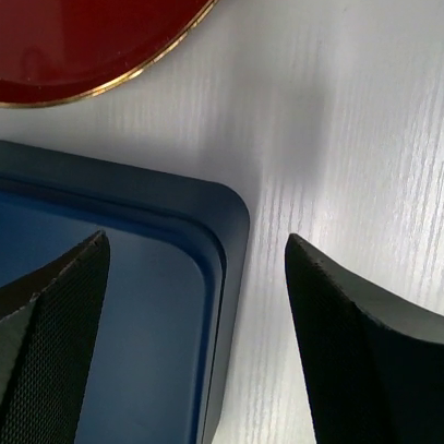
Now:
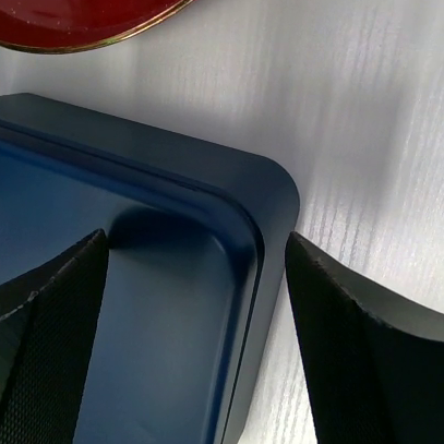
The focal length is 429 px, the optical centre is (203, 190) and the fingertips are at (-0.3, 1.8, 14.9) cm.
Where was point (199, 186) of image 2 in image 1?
[168, 213]
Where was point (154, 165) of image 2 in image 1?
[126, 197]
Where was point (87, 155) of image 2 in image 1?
[67, 194]
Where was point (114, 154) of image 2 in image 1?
[89, 190]
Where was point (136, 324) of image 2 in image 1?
[123, 336]
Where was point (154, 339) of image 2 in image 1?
[140, 348]
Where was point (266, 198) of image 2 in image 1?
[223, 217]
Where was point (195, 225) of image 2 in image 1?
[170, 246]
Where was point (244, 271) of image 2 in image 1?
[213, 281]
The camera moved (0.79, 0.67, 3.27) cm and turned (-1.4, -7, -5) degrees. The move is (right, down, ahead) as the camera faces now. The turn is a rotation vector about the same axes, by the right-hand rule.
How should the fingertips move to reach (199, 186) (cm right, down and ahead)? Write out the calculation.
In image 1: (168, 213)
Lens distortion: small
Without the rotation = (168, 213) rotated by (1.4, 7, 5) degrees = (219, 202)
Parallax in x = 219 - 199 = 20 px
Pixels from centre = 219 - 203 = 16 px
Depth = (focal length × move right - pixels from centre × move ahead) / parallax = (429 × 0.79 - 16 × 3.27) / 20 = (338.91 - 52.32) / 20 = 286.59 / 20 = 14.3 cm
Right of the camera = (x - centre x) × depth / focal length = (199 - 203) × 14.3 / 429 = -0.1 cm
Down from the camera = (y - centre y) × depth / focal length = (186 - 190) × 14.3 / 429 = -0.1 cm
From the fingertips = (right, down, depth) - fingertips = (-0.1, -0.1, 14.3) - (-0.3, 1.8, 14.9) = (0.2, -1.9, -0.6) cm
Would closing now pinch that exact spot? maybe
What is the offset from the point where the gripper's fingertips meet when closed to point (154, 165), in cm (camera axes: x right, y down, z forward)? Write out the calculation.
In image 1: (126, 197)
Lens distortion: small
Without the rotation = (126, 197) rotated by (1.4, 7, 5) degrees = (179, 182)
Parallax in x = 179 - 154 = 25 px
Pixels from centre = 179 - 203 = -24 px
Depth = (focal length × move right - pixels from centre × move ahead) / parallax = (429 × 0.79 - (-24) × 3.27) / 25 = (338.91 - (-78.48)) / 25 = 417.39 / 25 = 16.7 cm
Right of the camera = (x - centre x) × depth / focal length = (154 - 203) × 16.7 / 429 = -1.9 cm
Down from the camera = (y - centre y) × depth / focal length = (165 - 190) × 16.7 / 429 = -1.0 cm
From the fingertips = (right, down, depth) - fingertips = (-1.9, -1.0, 16.7) - (-0.3, 1.8, 14.9) = (-1.6, -2.8, 1.8) cm
Would closing now pinch that exact spot? no
